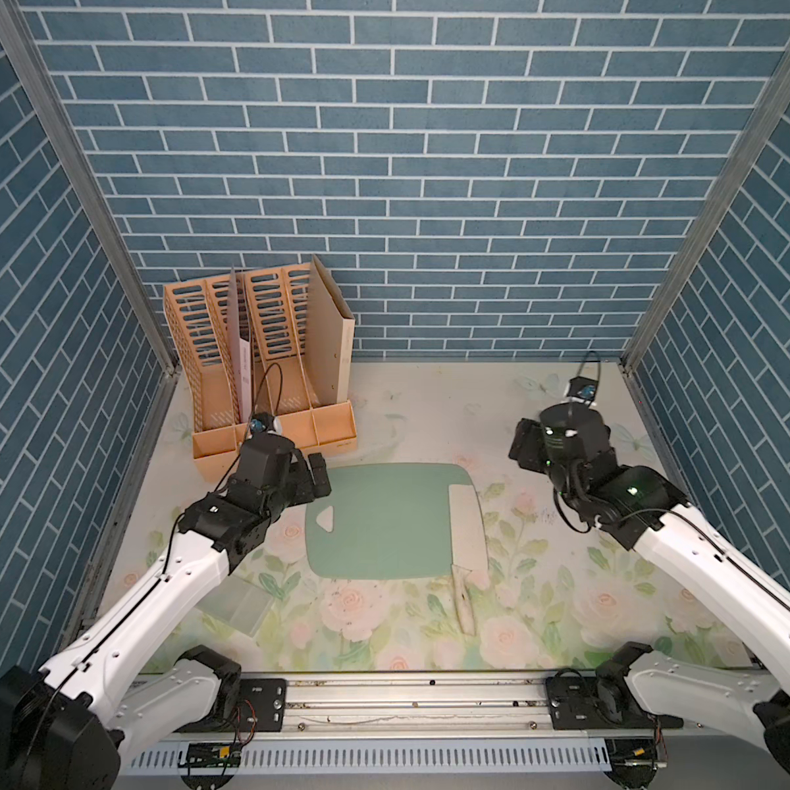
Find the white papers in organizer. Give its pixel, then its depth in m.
(241, 349), 0.861 m
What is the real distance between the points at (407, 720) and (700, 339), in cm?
91.9
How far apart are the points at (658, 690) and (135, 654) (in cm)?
60.3
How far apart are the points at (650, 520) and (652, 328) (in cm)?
84.3
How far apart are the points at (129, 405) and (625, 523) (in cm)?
101.3
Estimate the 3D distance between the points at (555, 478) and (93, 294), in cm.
91.1
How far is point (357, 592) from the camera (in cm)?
86.7
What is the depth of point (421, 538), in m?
0.921
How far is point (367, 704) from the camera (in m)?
0.770
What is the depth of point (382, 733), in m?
0.741
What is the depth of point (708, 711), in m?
0.539
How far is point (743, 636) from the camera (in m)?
0.452
